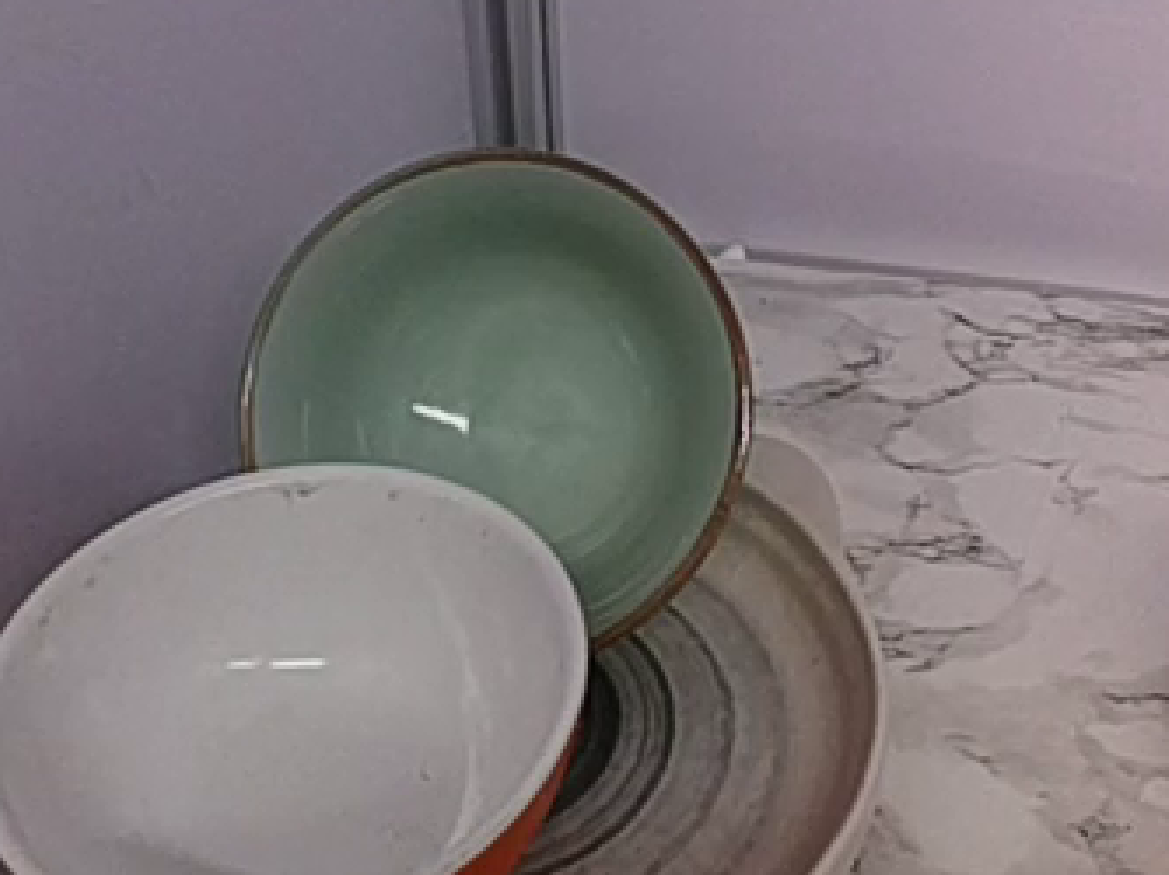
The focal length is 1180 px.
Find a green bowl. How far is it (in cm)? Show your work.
Location: (498, 365)
Opposite edges: (296, 252), (737, 481)
Size in pixels = √((737 − 296)² + (481 − 252)²) = 497 px
Physical size ≈ 11.7 cm
Distance = focal length × physical size ÷ size in pixels = 1180 × 11.7 ÷ 497 = 27.8 cm
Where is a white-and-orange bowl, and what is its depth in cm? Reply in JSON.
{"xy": [278, 705], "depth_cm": 23.0}
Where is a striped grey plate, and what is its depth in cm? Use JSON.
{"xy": [750, 785], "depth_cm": 24.3}
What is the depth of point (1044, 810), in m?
0.249
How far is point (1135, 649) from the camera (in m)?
0.291
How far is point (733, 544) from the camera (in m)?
0.299
